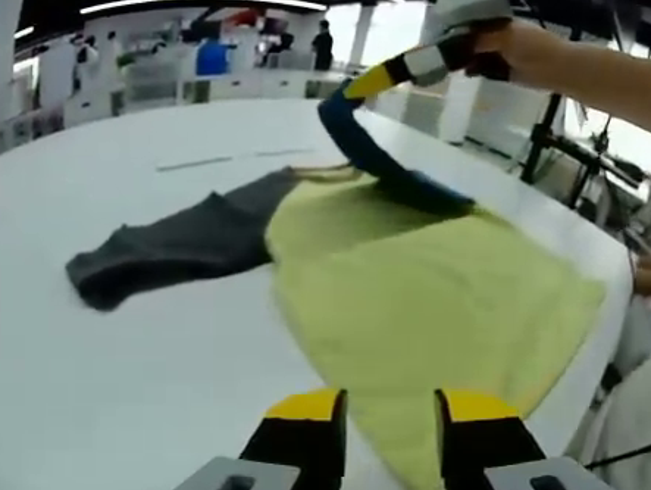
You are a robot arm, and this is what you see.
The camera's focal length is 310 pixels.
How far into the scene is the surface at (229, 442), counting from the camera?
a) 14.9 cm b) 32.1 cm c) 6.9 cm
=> a
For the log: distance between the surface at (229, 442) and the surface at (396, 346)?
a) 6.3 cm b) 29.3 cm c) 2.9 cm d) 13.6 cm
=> d
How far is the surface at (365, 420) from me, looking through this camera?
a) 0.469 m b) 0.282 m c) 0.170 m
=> c
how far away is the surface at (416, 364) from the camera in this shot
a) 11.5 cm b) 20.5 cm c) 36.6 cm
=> b
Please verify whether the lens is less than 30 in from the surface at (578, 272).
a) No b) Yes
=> b
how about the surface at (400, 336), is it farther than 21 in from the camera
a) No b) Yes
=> a
